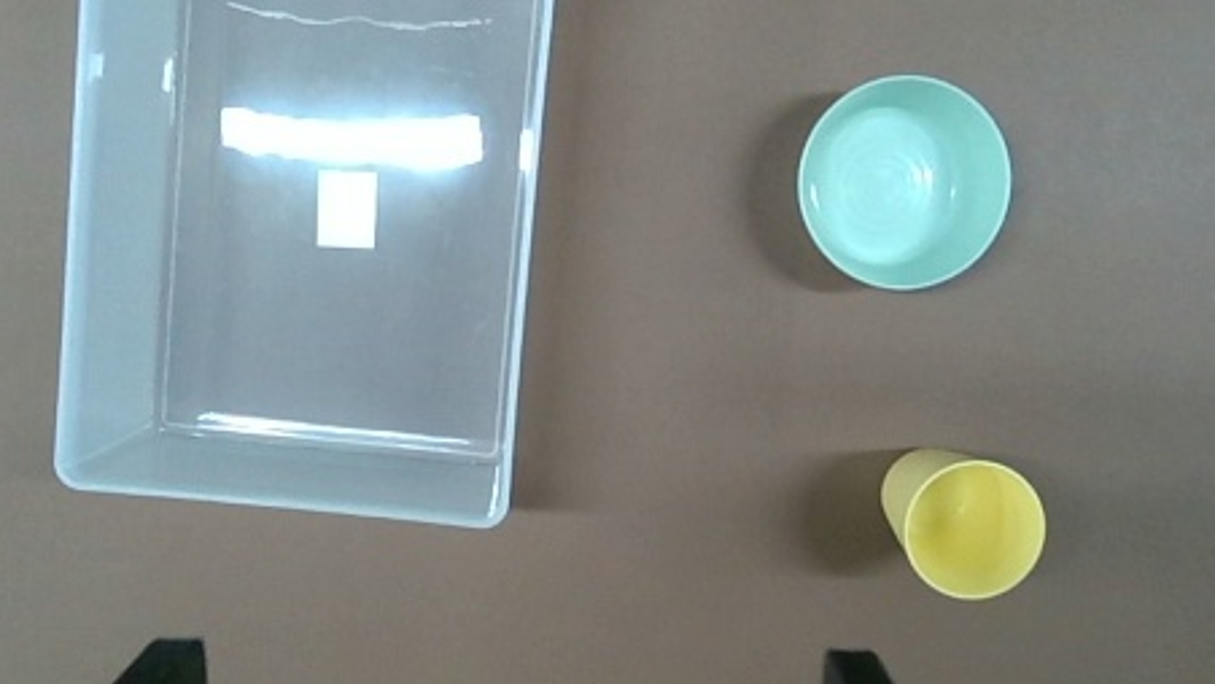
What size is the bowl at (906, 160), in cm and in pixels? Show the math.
Real span: about 12.3 cm
Opposite edges: (903, 76), (903, 289)
Span in pixels = 289 - 76 = 213 px
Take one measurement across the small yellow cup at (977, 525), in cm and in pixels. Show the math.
Real span: about 8.3 cm
Opposite edges: (890, 525), (1043, 525)
Span in pixels = 1043 - 890 = 153 px
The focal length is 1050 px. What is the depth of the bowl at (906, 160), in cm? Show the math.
Depth = focal length * real span / span in pixels = 1050 * 12.3 / 213 = 60.6 cm
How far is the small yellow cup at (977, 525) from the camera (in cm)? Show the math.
Depth = focal length * real span / span in pixels = 1050 * 8.3 / 153 = 57.0 cm
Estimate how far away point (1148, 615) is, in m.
0.644
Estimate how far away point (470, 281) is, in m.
0.634
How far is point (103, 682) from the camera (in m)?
0.651
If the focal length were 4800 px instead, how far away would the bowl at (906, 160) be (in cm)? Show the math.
Depth = focal length * real span / span in pixels = 4800 * 12.3 / 213 = 277.2 cm
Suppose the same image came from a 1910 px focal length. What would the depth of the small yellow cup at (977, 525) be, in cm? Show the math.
Depth = focal length * real span / span in pixels = 1910 * 8.3 / 153 = 103.6 cm
